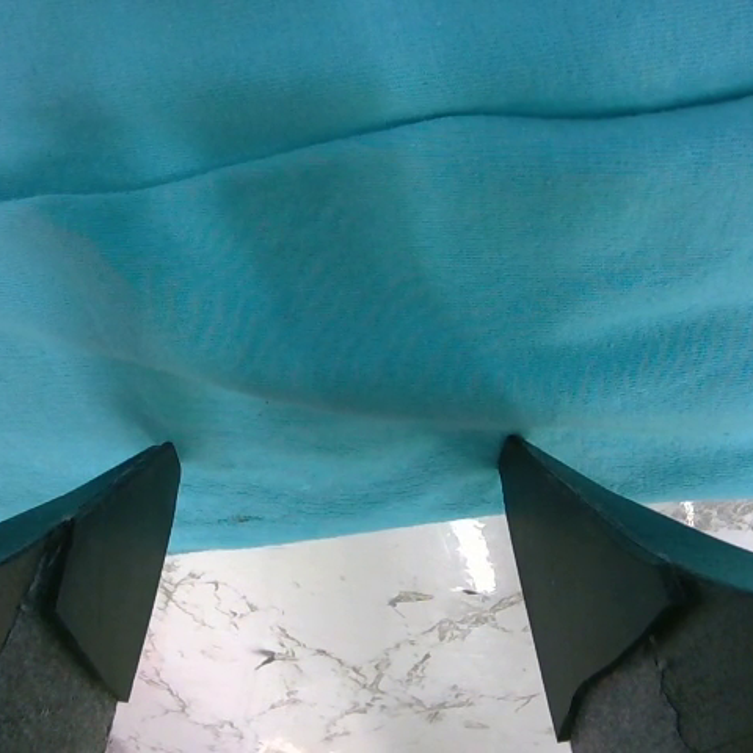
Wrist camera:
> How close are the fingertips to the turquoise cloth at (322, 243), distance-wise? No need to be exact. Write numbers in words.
Five centimetres.
